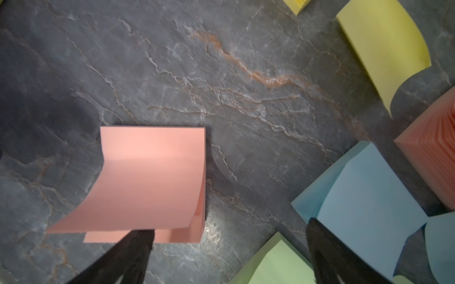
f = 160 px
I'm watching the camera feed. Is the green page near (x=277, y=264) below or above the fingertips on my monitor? Below.
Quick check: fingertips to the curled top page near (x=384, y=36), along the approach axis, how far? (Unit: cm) 8.2 cm.
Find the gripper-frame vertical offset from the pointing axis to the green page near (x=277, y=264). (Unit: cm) Down 5.2 cm.
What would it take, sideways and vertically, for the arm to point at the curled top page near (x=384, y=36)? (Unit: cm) Right 12.0 cm and up 9.9 cm.
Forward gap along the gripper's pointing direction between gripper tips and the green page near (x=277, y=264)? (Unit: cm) 0.9 cm.
